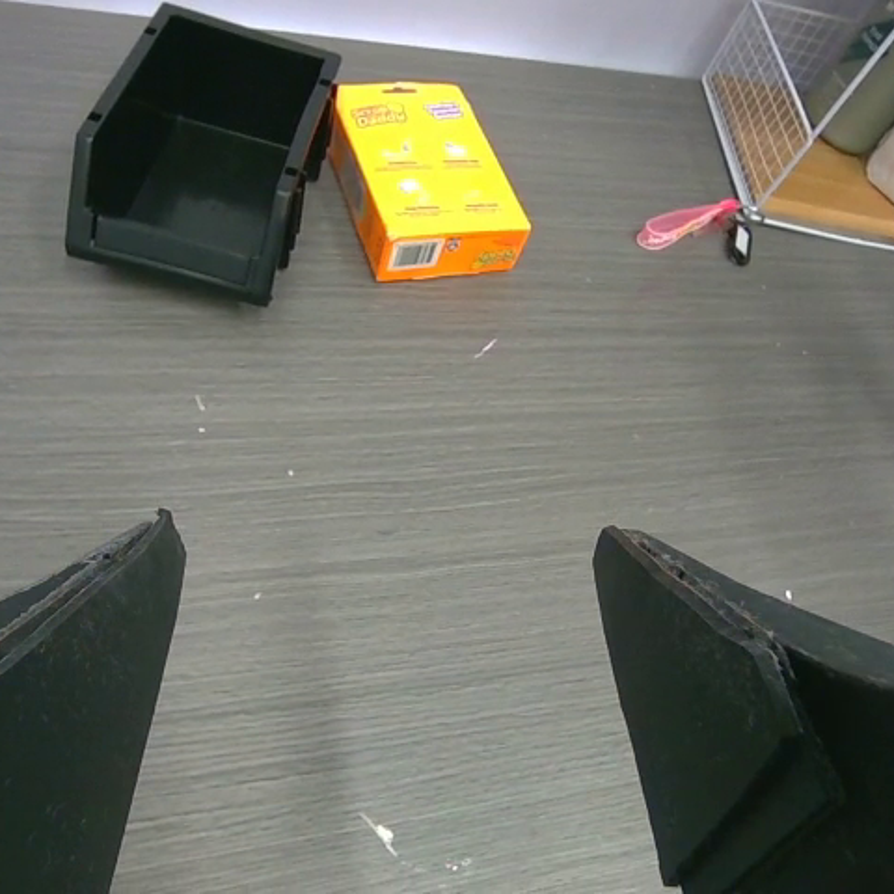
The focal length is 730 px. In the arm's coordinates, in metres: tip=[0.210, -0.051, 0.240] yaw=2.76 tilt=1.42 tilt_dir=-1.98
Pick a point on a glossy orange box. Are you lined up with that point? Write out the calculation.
Glossy orange box: at (431, 196)
Spot straight below the gripper: (301, 736)
Error right in the image ≈ 0.056 m
Error up in the image ≈ 0.327 m
Image right, in the arm's axes = (cos(yaw), sin(yaw)) = (cos(2.76), sin(2.76)) = (-0.928, 0.372)
Image up, in the arm's axes = (-sin(yaw), cos(yaw)) = (-0.372, -0.928)
Move = error right · image right + error up · image up = 0.056 · (-0.928, 0.372) + 0.327 · (-0.372, -0.928) = (-0.174, -0.283) m
Goal = tip + move = (0.210, -0.051) + (-0.174, -0.283) = (0.036, -0.334) m
Length of the move = √((-0.174)² + (-0.283)²) = 0.332 m
Lined up (within 0.02 m)? 0.332 ≥ 0.02, so no
